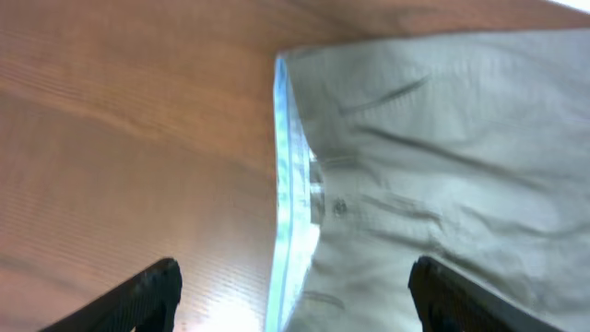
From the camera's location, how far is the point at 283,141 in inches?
14.81

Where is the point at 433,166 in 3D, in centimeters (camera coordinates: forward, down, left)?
(38.4, 0.0, -17.5)

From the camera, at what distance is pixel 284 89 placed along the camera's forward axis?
38.5 centimetres

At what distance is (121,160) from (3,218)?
0.483ft

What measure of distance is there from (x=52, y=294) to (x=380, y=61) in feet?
1.61

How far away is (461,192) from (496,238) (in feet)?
0.24

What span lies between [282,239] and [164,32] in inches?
11.98

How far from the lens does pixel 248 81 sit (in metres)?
0.38

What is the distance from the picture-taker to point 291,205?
36.8cm

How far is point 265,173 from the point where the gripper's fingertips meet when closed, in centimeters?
27.9

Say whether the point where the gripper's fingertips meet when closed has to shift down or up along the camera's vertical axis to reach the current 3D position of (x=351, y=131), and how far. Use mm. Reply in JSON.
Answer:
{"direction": "up", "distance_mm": 78}

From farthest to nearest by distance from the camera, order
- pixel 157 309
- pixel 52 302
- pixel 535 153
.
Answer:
1. pixel 535 153
2. pixel 52 302
3. pixel 157 309

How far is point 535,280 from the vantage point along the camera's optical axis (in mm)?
374

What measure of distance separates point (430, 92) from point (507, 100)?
108 millimetres

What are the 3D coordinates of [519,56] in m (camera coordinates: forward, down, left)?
(0.408, -0.151, -0.306)

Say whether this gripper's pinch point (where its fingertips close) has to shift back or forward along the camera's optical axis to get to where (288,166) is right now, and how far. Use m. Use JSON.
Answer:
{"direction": "forward", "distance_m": 0.277}

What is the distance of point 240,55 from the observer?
38.7 cm

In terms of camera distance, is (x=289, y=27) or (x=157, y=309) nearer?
(x=157, y=309)

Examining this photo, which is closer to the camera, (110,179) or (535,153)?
(110,179)

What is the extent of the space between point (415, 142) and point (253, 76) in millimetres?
225

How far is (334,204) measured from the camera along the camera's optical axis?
0.37 m

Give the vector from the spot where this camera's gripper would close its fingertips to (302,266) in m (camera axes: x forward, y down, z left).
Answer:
(0.265, 0.087, -0.008)

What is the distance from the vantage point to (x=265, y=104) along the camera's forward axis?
15.00 inches

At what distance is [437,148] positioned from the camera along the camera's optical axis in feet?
1.27

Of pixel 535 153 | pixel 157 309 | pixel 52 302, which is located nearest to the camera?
pixel 157 309

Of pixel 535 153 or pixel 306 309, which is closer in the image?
pixel 306 309

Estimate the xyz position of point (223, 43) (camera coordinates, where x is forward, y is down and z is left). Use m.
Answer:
(0.388, -0.159, 0.096)
